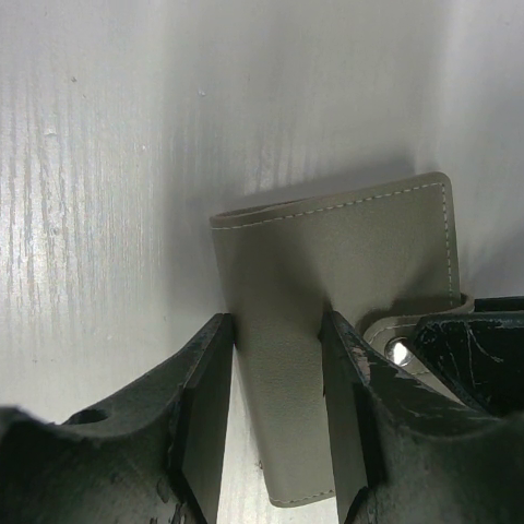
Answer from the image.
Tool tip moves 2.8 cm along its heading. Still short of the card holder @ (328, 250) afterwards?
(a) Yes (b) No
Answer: b
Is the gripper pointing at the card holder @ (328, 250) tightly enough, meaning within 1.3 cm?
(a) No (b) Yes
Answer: a
